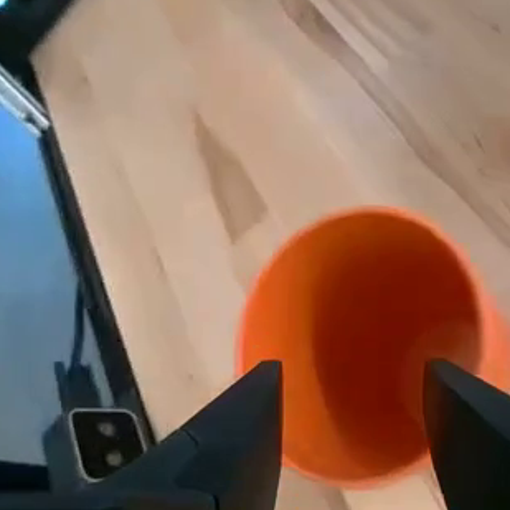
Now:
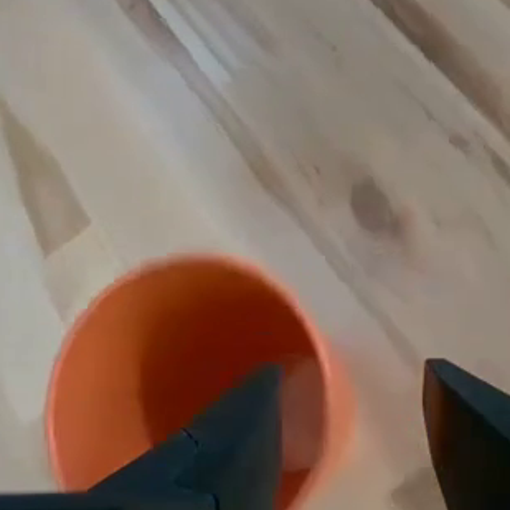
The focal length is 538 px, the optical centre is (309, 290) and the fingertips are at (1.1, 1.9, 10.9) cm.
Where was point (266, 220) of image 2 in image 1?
[427, 192]
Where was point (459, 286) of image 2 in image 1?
out of view
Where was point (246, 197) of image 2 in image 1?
[407, 173]
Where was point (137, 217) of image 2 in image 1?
[307, 200]
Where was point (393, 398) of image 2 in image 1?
out of view
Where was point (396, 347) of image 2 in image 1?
out of view
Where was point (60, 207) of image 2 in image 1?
[243, 199]
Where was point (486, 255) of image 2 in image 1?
out of view
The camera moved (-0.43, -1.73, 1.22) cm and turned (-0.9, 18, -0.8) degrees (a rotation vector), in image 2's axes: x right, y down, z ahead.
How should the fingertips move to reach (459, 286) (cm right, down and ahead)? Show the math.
Match in image 1: out of view, so can't triangulate
Depth by eye ≈ 23.1 cm
Right of the camera = (x - centre x) * depth / focal length = (459 - 309) * 23.1 / 538 = 6.4 cm
Down from the camera = (y - centre y) * depth / focal length = (286 - 290) * 23.1 / 538 = -0.2 cm
From the fingertips = (right, down, depth) - fingertips = (6.4, -0.2, 23.1) - (1.1, 1.9, 10.9) = (5.3, -2.1, 12.2) cm
Between the fingers? no
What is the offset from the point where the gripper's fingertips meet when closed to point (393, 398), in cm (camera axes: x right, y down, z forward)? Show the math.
Match in image 1: out of view, so can't triangulate
Depth by eye ≈ 22.8 cm
Right of the camera = (x - centre x) * depth / focal length = (393 - 309) * 22.8 / 538 = 3.6 cm
Down from the camera = (y - centre y) * depth / focal length = (398 - 290) * 22.8 / 538 = 4.6 cm
From the fingertips = (right, down, depth) - fingertips = (3.6, 4.6, 22.8) - (1.1, 1.9, 10.9) = (2.5, 2.7, 11.9) cm
Between the fingers? no
